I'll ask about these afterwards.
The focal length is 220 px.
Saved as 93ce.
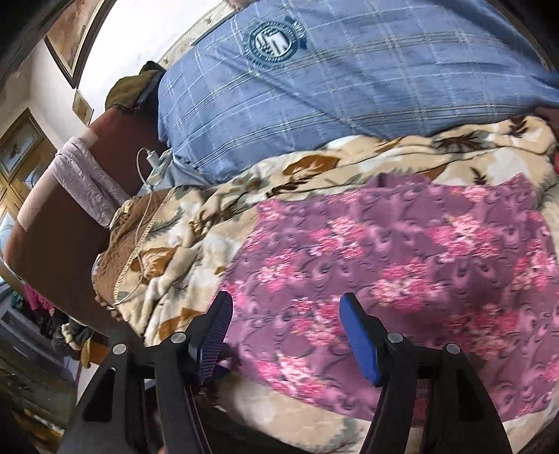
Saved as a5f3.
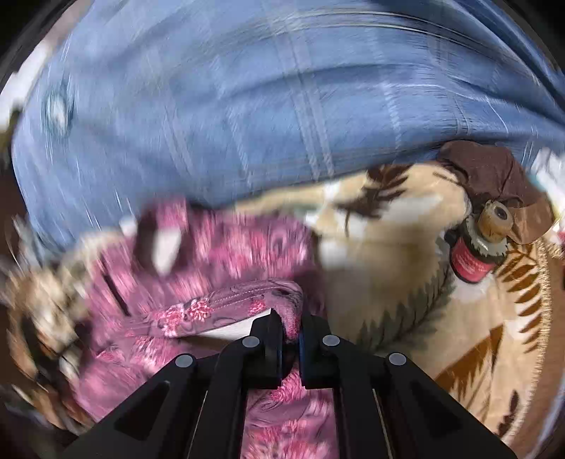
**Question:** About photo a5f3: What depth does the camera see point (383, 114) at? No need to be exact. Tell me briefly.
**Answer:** Point (383, 114) appears at a camera distance of 17 cm.

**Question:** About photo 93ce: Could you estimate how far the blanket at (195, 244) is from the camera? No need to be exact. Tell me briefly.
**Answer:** The estimated depth of the blanket at (195, 244) from the camera is 44 cm.

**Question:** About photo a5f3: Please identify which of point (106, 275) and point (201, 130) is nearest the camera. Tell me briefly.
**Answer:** Looking at point (106, 275) and point (201, 130), what sits nearer the lens is point (201, 130).

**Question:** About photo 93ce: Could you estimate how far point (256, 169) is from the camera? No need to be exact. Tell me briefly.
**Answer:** Relative to the camera, point (256, 169) sits at a depth of 50 cm.

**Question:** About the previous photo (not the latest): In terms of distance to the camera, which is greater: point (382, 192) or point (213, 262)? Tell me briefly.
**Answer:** Of point (382, 192) and point (213, 262), the camera is farther from point (213, 262).

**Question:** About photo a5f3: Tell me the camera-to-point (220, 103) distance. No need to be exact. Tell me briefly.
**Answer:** The camera is separated from point (220, 103) by 18 cm.

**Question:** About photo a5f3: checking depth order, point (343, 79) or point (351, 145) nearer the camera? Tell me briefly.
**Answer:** Measured from the camera, the closer of point (343, 79) and point (351, 145) is point (343, 79).

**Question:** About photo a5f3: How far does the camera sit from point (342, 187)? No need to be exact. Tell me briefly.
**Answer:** Point (342, 187) sits 22 cm from the camera.

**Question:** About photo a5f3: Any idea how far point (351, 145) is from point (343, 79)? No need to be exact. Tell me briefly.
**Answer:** Taking depth into account, point (351, 145) and point (343, 79) are 7 cm apart.

